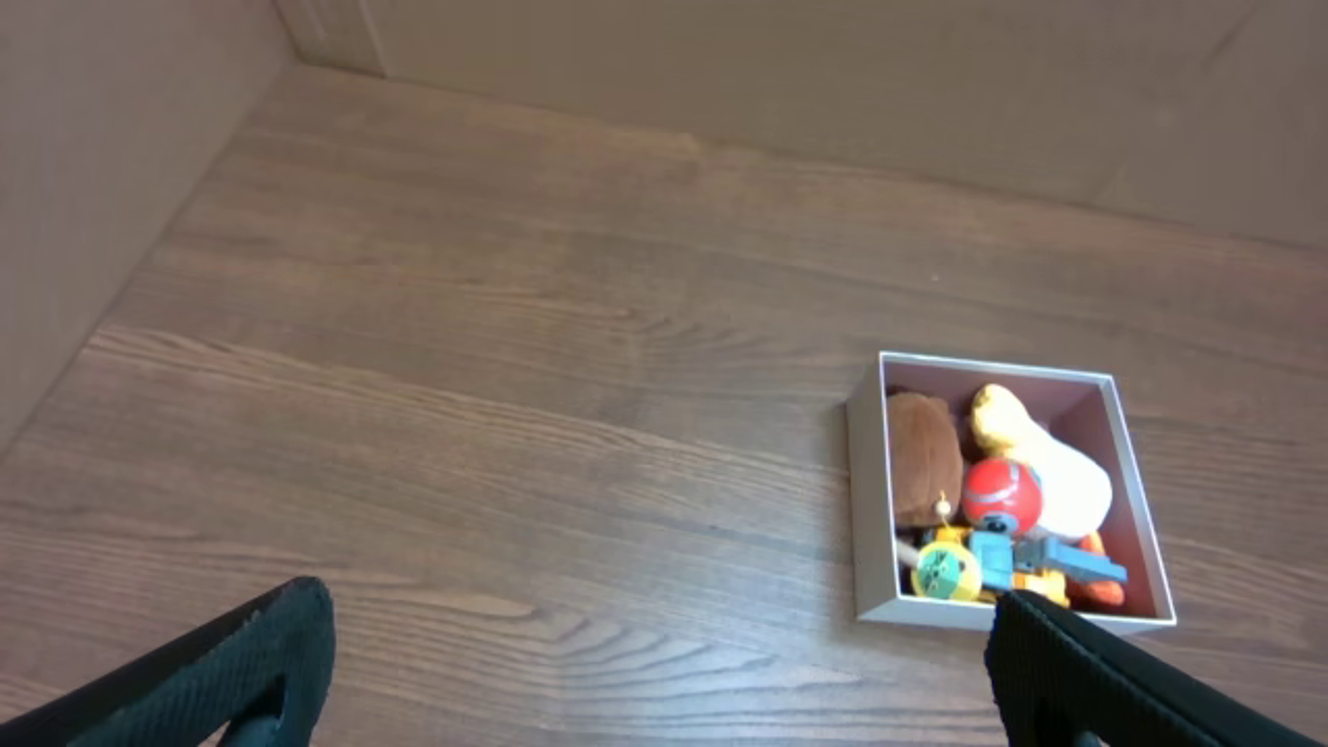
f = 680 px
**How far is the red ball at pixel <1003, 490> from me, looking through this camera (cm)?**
The red ball at pixel <1003, 490> sits about 49.5 centimeters away.

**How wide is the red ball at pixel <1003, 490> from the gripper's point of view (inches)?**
About 2.3 inches across.

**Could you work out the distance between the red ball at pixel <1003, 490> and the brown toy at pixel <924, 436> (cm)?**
roughly 6.7 centimeters

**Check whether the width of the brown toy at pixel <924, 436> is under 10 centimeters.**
yes

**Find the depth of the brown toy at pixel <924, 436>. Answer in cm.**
The camera is 51.0 centimeters from the brown toy at pixel <924, 436>.

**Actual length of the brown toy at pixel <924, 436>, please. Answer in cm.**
It comes to about 10.0 centimeters.

